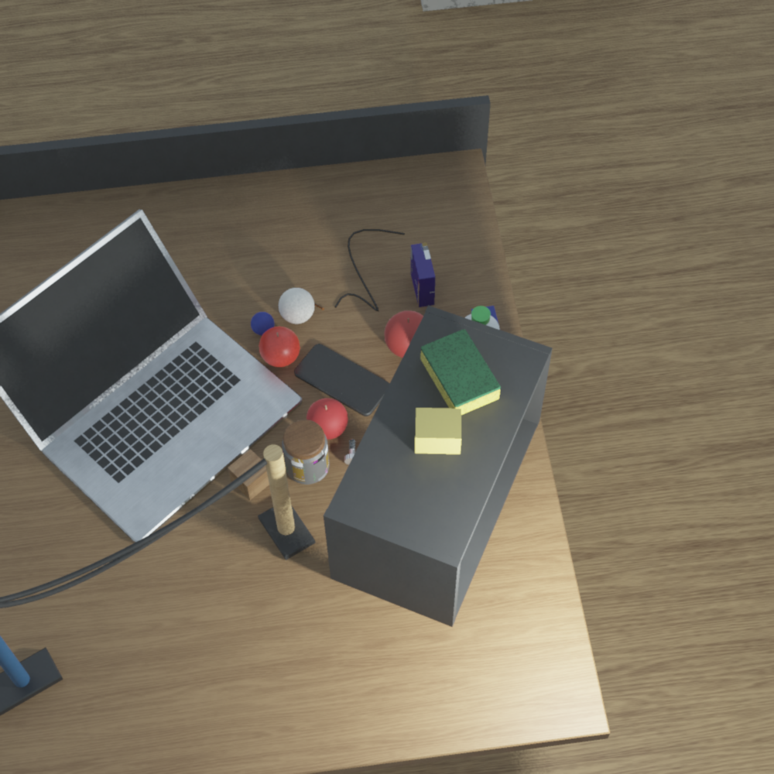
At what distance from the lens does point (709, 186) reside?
10.619 feet

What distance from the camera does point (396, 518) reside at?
1823mm

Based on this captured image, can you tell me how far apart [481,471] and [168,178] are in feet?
3.000

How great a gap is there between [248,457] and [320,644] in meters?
0.316

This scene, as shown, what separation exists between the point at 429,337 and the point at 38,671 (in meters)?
0.752

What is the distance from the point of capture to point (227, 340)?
87.62 inches

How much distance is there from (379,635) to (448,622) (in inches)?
4.09

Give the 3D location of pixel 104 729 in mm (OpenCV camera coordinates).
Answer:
(-404, 490, 1897)

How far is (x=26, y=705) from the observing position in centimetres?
191.6

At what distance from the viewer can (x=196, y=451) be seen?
2116 mm

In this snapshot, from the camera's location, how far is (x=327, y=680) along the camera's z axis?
1931 mm

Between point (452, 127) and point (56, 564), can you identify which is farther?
point (452, 127)

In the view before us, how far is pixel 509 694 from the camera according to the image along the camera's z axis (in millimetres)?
1917

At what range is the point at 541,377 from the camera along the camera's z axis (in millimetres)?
2019

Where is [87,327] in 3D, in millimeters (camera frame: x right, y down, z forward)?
(-480, -96, 2125)

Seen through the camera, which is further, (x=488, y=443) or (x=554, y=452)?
(x=554, y=452)

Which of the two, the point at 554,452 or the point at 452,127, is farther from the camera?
the point at 554,452
